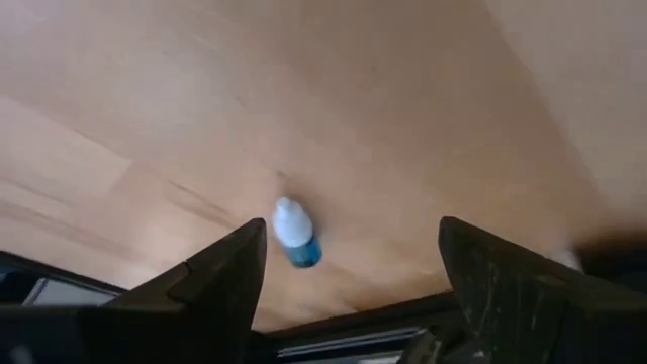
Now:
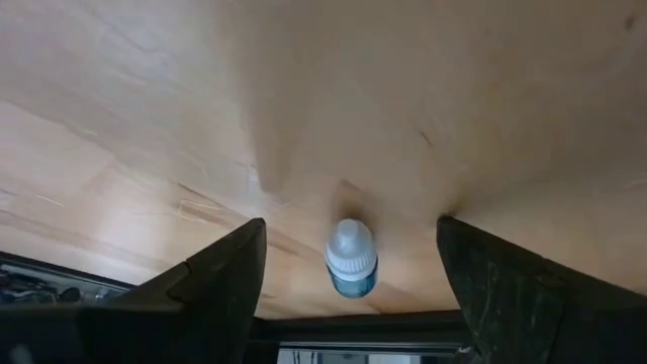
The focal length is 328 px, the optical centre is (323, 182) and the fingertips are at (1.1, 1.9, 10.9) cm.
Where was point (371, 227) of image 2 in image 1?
[311, 211]
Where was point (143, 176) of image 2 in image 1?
[153, 180]
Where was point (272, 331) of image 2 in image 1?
[272, 343]
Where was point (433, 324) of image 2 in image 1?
[400, 315]
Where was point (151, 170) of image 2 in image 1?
[159, 174]
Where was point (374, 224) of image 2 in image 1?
[315, 209]
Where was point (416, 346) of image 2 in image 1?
[389, 338]
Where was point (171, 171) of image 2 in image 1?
[176, 175]
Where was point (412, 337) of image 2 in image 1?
[386, 329]
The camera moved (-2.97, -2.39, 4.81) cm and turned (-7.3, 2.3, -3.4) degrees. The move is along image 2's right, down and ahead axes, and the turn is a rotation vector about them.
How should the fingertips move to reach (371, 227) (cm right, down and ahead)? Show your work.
In image 1: (311, 211)
Lens distortion: small
With the camera's turn undone = (311, 211) rotated by (7.3, -2.3, 3.4) degrees = (297, 168)
Parallax in x = 297 − 371 = -74 px
Pixels from centre = 297 − 323 = -26 px
Depth = (focal length × move right − pixels from centre × move ahead) / parallax = (328 × (-2.97) − (-26) × 4.81) / (-74) = (-974.16 − (-125.06)) / (-74) = -849.1 / (-74) = 11.5 cm
Right of the camera = (x − centre x) × depth / focal length = (371 − 323) × 11.5 / 328 = 1.7 cm
Down from the camera = (y − centre y) × depth / focal length = (227 − 182) × 11.5 / 328 = 1.6 cm
Offset = (right, down, depth) − fingertips = (1.7, 1.6, 11.5) − (1.1, 1.9, 10.9) = (0.6, -0.3, 0.6) cm
Would the fingertips close on that exact spot? maybe
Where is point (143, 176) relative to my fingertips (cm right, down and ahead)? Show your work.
In image 1: (153, 180)
Lens distortion: small
With the camera's turn undone = (153, 180) rotated by (7.3, -2.3, 3.4) degrees = (136, 127)
Parallax in y = 127 − 176 = -49 px
Pixels from centre = 127 − 182 = -55 px
Depth = (focal length × move down − pixels from centre × move ahead) / parallax = (328 × (-2.39) − (-55) × 4.81) / (-49) = (-783.92 − (-264.55)) / (-49) = -519.37 / (-49) = 10.6 cm
Right of the camera = (x − centre x) × depth / focal length = (143 − 323) × 10.6 / 328 = -5.8 cm
Down from the camera = (y − centre y) × depth / focal length = (176 − 182) × 10.6 / 328 = -0.2 cm
Offset = (right, down, depth) − fingertips = (-5.8, -0.2, 10.6) − (1.1, 1.9, 10.9) = (-6.9, -2.1, -0.3) cm
Would the fingertips close on that exact spot? no
